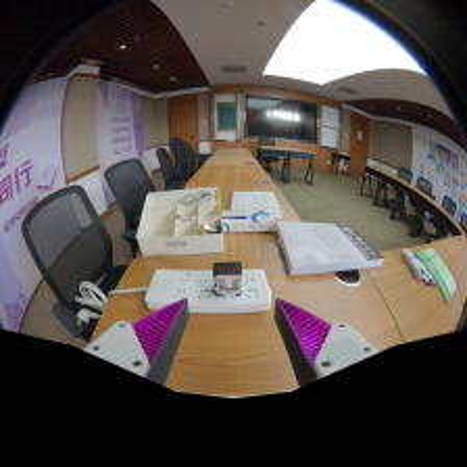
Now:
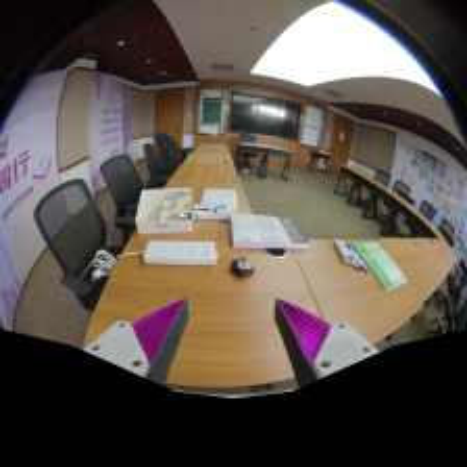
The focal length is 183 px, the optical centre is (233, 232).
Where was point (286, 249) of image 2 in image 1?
[360, 270]
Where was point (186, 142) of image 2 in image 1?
[203, 149]
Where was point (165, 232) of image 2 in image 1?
[182, 253]
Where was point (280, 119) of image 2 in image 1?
[295, 123]
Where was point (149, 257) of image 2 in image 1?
[154, 302]
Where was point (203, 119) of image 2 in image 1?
[219, 126]
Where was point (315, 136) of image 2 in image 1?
[334, 137]
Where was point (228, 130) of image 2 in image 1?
[245, 135]
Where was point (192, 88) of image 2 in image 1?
[205, 94]
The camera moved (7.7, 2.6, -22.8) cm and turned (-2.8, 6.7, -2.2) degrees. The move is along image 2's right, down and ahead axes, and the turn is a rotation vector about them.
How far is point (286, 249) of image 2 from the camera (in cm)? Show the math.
Same point in image 1: (360, 270)
Lens distortion: too large to triangulate
Estimated depth ≈ 63.6 cm
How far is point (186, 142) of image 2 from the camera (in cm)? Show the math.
Same point in image 1: (203, 149)
Lens distortion: too large to triangulate
Estimated depth ≈ 502.1 cm
